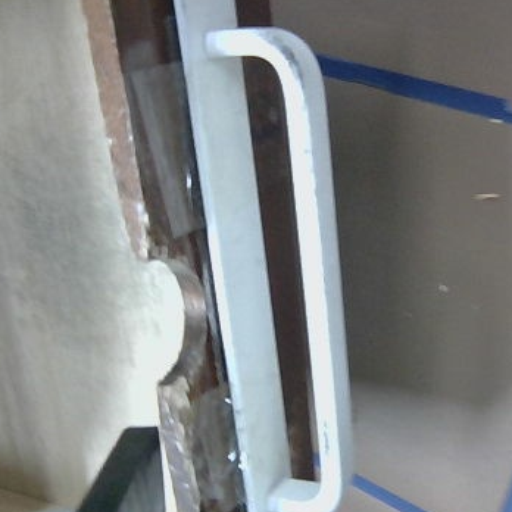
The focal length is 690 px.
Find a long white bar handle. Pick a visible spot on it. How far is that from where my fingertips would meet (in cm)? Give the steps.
Where the fingertips would meet: pixel (367, 438), depth ≈ 15.9 cm
Long white bar handle: pixel (212, 41), depth ≈ 19.5 cm
Ahead = object depth − fingertip depth = 19.5 − 15.9 = 3.6 cm
Right of the fingertips ≈ -4.1 cm
Down from the fingertips ≈ -10.4 cm
Distance = √(ahead² + right² + down²) = √(3.6² + (-4.1)² + (-10.4)²) = 11.7 cm
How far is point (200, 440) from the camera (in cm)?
21.4
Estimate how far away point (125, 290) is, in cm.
30.2
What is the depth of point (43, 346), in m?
0.35
